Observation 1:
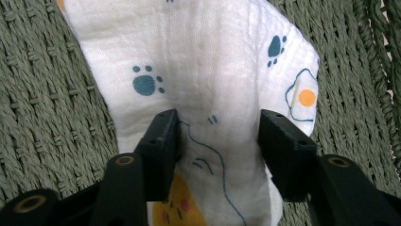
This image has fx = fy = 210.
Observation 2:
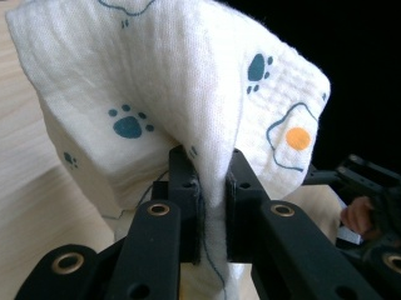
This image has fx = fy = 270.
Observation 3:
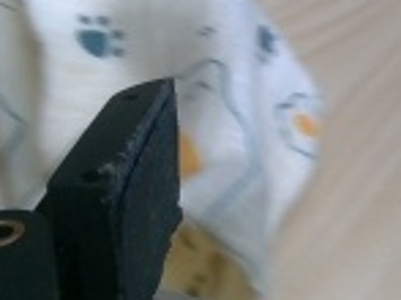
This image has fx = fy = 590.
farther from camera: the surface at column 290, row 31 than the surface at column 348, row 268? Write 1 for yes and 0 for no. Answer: 1
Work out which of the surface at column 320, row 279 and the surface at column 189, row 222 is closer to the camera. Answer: the surface at column 189, row 222
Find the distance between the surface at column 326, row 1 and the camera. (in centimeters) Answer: ~29.1 cm
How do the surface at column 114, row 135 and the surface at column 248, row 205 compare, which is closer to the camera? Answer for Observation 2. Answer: the surface at column 248, row 205
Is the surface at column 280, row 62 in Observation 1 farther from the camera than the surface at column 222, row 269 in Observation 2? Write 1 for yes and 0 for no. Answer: 1
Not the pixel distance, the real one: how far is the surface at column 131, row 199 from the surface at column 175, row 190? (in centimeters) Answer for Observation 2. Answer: ~5.3 cm
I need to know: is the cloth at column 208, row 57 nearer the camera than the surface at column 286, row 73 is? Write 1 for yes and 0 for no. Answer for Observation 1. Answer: 1
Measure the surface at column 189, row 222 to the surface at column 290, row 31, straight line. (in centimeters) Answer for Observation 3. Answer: ~16.0 cm
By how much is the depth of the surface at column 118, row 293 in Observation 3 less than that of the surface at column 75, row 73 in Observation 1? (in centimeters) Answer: 4.6 cm
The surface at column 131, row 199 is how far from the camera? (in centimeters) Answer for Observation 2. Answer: ~12.7 cm
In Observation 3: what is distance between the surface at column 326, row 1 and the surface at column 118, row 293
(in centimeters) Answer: ~24.7 cm
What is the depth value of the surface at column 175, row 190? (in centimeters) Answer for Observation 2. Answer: ~8.1 cm
